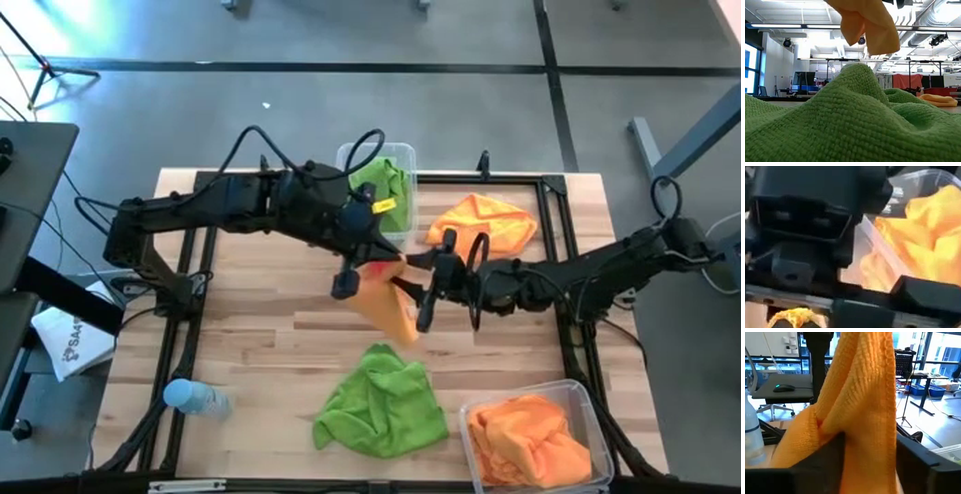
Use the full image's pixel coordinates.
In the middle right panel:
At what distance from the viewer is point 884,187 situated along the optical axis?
165mm

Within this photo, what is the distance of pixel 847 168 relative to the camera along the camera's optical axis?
156 mm

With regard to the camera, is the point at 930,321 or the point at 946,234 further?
the point at 946,234

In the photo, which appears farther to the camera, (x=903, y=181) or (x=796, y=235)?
(x=903, y=181)

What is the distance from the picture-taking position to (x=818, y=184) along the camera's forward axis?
0.150m

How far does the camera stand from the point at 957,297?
0.620 ft

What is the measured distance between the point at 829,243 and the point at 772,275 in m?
0.035

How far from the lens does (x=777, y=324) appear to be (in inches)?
3.75

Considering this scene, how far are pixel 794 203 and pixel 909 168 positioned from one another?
0.485 metres

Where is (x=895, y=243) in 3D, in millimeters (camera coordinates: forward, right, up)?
(516, 56, 4)

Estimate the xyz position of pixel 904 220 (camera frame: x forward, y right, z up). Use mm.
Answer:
(549, 71, 38)

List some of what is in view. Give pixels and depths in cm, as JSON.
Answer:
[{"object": "orange towel", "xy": [793, 314], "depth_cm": 10.5}]

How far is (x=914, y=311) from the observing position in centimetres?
18.8

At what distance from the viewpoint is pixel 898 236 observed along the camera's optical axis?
20.57 inches

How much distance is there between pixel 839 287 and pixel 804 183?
0.066 meters

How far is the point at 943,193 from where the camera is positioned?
22.73 inches

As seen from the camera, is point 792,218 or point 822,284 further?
point 822,284

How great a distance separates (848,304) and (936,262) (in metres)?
0.322
